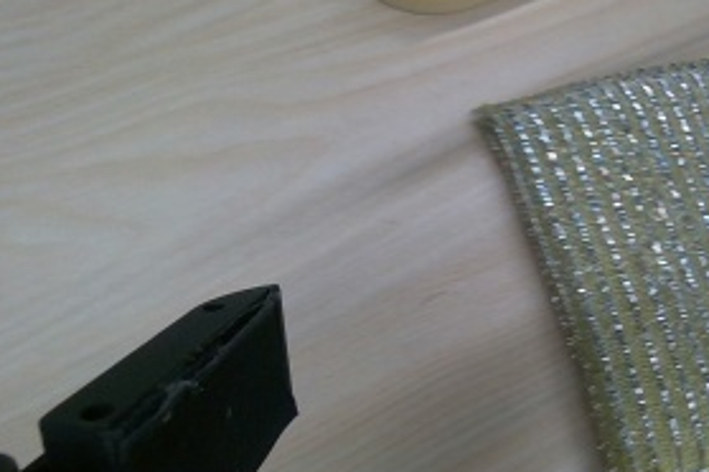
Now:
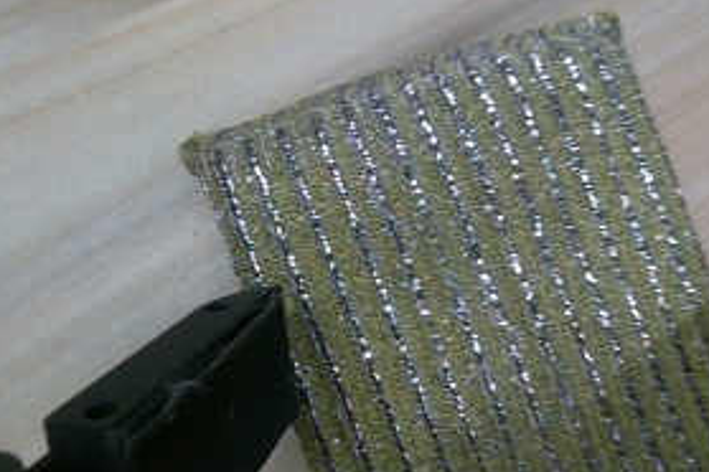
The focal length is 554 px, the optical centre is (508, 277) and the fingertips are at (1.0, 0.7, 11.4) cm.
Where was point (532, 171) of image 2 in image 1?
[698, 135]
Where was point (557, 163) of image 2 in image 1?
out of view
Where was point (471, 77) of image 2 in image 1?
[658, 82]
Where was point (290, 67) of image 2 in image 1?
[535, 71]
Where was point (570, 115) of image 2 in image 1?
out of view
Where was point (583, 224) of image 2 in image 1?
out of view
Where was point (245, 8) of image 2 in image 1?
[508, 36]
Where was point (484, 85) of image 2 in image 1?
[666, 87]
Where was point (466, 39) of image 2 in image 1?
[643, 64]
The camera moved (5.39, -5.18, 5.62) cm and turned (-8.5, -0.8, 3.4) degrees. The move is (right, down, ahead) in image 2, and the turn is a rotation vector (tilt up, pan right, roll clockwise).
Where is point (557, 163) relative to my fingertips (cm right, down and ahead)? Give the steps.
Match in image 1: out of view, so can't triangulate
Depth ≈ 12.1 cm
Right of the camera = (x - centre x) * depth / focal length = (557 - 508) * 12.1 / 554 = 1.1 cm
Down from the camera = (y - centre y) * depth / focal length = (163 - 277) * 12.1 / 554 = -2.5 cm
From the fingertips = (right, down, depth) - fingertips = (1.1, -2.5, 12.1) - (1.0, 0.7, 11.4) = (0.1, -3.2, 0.7) cm
Would the fingertips close on that exact spot? no
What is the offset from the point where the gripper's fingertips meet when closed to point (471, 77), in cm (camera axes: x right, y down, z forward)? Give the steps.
Match in image 1: (658, 82)
Lens distortion: small
With the camera's turn undone = (658, 82) rotated by (8.5, 0.8, -3.4) degrees = (662, -27)
Shift in x = 662 - 471 = 191 px
Pixels from centre = 662 - 508 = 154 px
Depth = (focal length * move right - pixels from centre * move ahead) / shift = (554 * 5.39 - 154 * 5.62) / 191 = (2986.06 - 865.48) / 191 = 2120.58 / 191 = 11.1 cm
Right of the camera = (x - centre x) * depth / focal length = (471 - 508) * 11.1 / 554 = -0.7 cm
Down from the camera = (y - centre y) * depth / focal length = (77 - 277) * 11.1 / 554 = -4.0 cm
From the fingertips = (right, down, depth) - fingertips = (-0.7, -4.0, 11.1) - (1.0, 0.7, 11.4) = (-1.7, -4.7, -0.3) cm
Would the fingertips close on that exact spot? no
